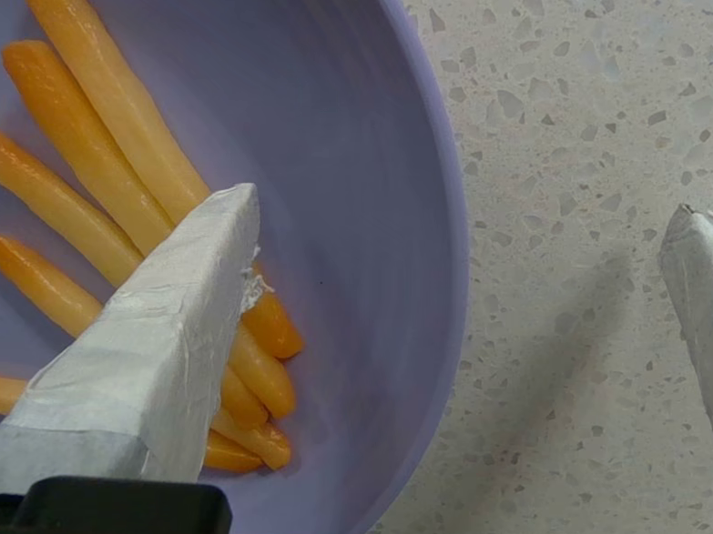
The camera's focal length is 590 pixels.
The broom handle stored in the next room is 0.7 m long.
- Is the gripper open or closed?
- The gripper is open.
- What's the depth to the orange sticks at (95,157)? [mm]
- Its depth is about 129 millimeters.
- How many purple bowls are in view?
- One purple bowl
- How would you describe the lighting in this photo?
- Soft and slightly dim
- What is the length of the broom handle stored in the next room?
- The broom handle is 0.7 m long.
